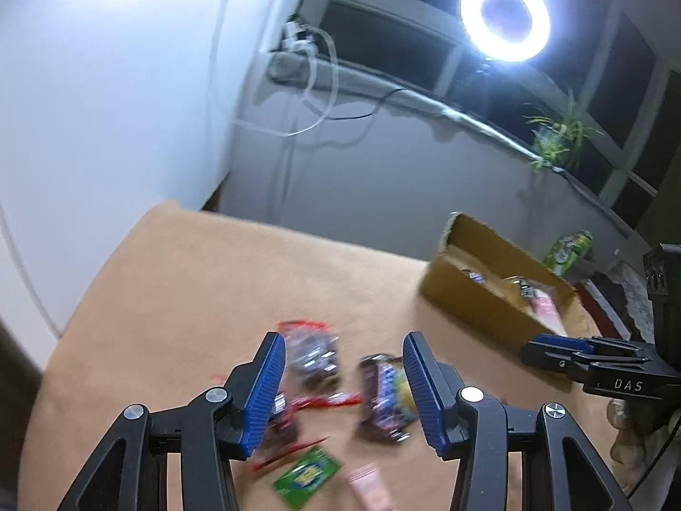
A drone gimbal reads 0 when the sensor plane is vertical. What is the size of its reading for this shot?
36 deg

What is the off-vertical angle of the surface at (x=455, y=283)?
6 deg

